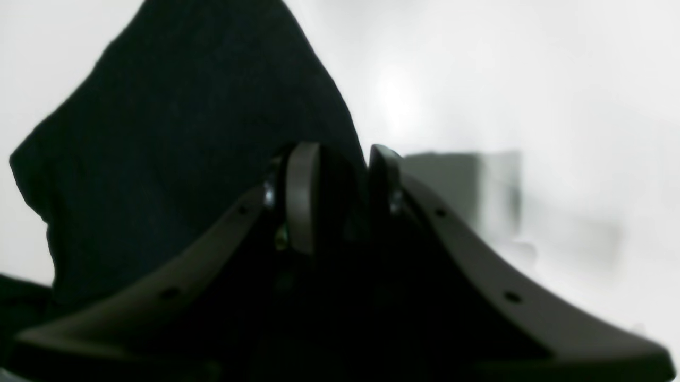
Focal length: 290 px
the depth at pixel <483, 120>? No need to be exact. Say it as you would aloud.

ten centimetres

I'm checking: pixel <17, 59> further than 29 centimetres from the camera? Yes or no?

no

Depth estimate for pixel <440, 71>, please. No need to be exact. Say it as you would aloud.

eleven centimetres

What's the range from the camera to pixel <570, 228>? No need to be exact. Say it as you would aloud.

ten centimetres

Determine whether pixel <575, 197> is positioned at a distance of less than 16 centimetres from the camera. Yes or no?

yes

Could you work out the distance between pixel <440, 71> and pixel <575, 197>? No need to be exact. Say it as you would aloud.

six centimetres

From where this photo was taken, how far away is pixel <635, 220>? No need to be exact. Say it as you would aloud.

ten centimetres

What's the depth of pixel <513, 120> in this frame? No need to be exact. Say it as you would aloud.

ten centimetres

